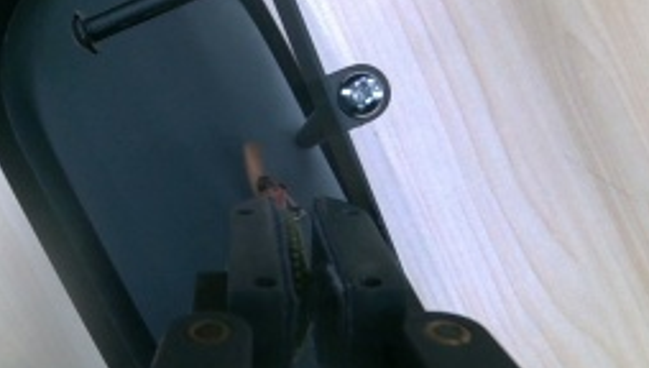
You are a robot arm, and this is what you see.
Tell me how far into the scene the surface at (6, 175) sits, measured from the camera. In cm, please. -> 27.3
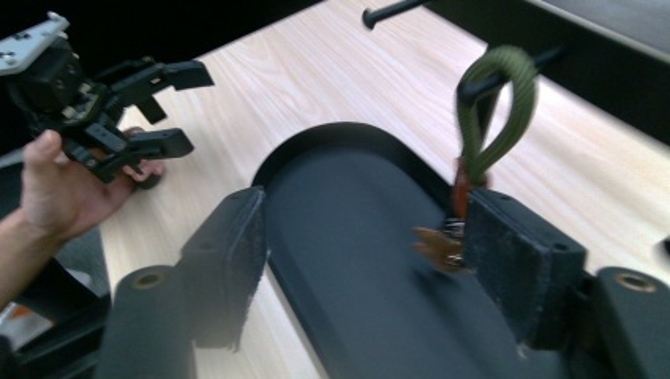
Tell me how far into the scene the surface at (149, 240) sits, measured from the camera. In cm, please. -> 31.9
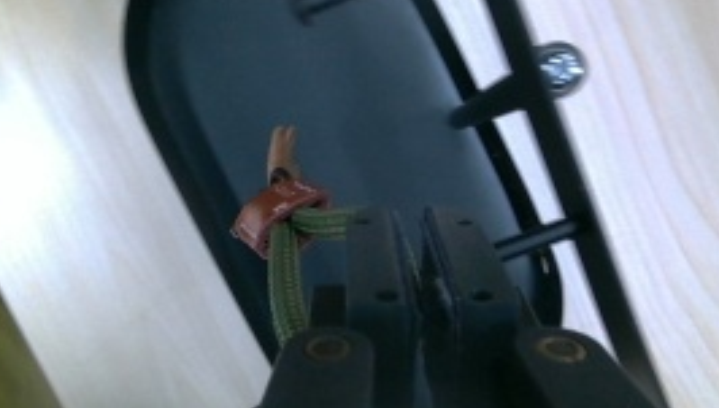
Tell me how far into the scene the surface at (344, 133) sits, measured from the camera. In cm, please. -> 31.2
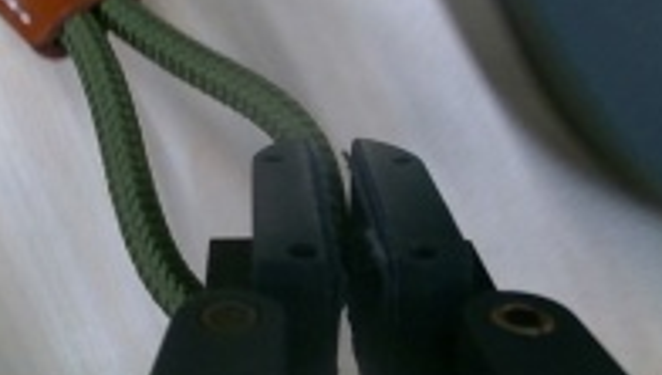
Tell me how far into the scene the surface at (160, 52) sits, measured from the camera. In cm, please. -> 11.3
